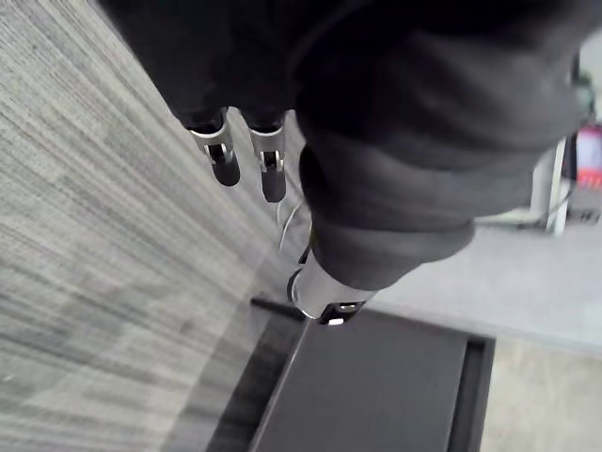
The range from the camera to the spot at pixel 94,311 is 22.3 inches.
The nearer to the camera, of the spot at pixel 340,272 and the spot at pixel 492,349, is the spot at pixel 340,272.
In this photo, of the spot at pixel 111,106 and the spot at pixel 32,141, the one closer to the camera is the spot at pixel 32,141.
The estimated distance from the spot at pixel 340,272 to the spot at pixel 94,311 is 26.0 inches.
